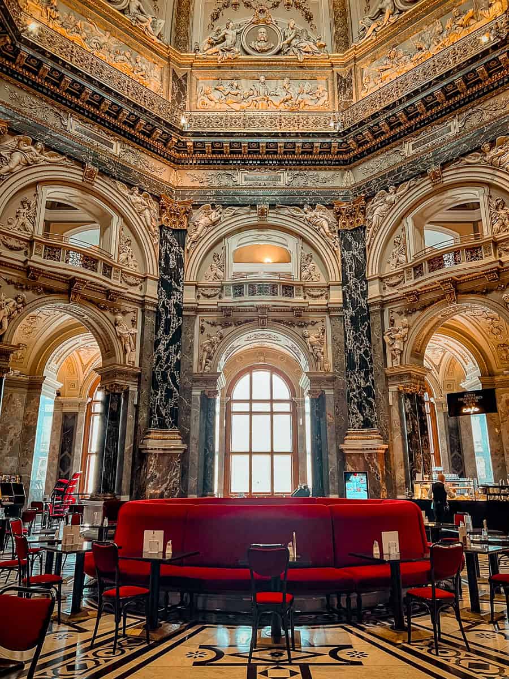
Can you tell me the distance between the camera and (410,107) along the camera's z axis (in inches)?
539

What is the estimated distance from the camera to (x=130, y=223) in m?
14.2

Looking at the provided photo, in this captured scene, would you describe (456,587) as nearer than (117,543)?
Yes

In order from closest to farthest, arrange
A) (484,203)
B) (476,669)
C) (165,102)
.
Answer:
(476,669), (484,203), (165,102)

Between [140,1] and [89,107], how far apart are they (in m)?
4.93

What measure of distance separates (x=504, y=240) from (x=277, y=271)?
737 centimetres

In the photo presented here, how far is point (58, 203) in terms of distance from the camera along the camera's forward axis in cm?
1611

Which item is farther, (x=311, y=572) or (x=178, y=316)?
(x=178, y=316)

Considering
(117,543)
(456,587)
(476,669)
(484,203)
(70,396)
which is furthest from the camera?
(70,396)

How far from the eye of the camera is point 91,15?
14320mm

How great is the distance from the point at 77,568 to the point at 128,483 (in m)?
6.43

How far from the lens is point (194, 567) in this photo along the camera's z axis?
261 inches

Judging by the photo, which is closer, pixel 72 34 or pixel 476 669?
pixel 476 669

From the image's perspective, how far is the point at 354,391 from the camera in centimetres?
1385

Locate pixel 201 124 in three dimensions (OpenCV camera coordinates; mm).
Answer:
(-1598, -6417, 15602)

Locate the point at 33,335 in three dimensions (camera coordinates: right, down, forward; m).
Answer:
(-7.11, -0.12, 16.80)

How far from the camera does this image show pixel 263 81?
16188mm

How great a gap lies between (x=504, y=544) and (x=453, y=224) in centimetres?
1262

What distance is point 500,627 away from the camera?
19.1ft

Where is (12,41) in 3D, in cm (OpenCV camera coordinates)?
(-539, -663, 1162)

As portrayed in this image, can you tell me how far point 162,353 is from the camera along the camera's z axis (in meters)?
14.0

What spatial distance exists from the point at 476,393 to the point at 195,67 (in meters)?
13.1

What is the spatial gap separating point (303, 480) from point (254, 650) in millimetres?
15403
